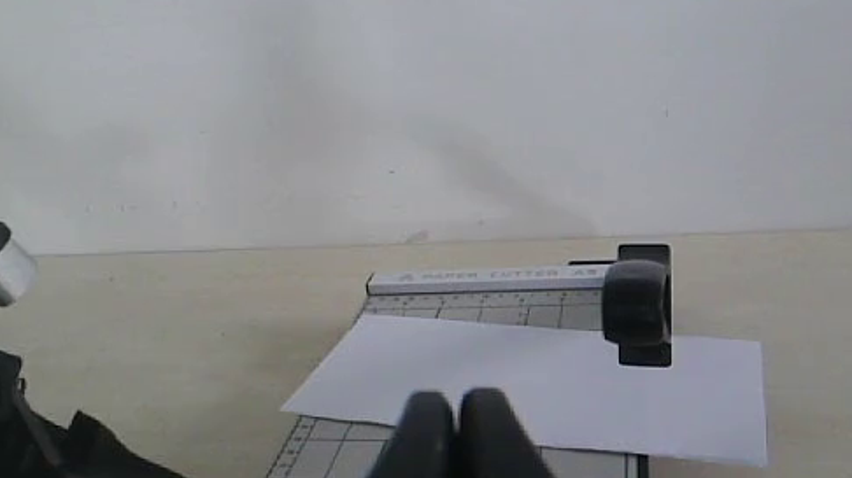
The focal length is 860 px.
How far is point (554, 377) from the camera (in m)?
0.46
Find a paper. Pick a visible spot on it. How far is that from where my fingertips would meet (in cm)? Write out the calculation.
Where the fingertips would meet: pixel (456, 450), depth ≈ 12.0 cm
Paper: pixel (698, 407), depth ≈ 42.0 cm
Ahead = object depth - fingertip depth = 42.0 - 12.0 = 30.0 cm
Right of the fingertips ≈ 11.6 cm
Down from the fingertips ≈ 5.8 cm
Distance = sqrt(ahead^2 + right^2 + down^2) = sqrt(30.0^2 + 11.6^2 + 5.8^2) = 32.7 cm
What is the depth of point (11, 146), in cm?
78.0
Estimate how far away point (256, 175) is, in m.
0.74
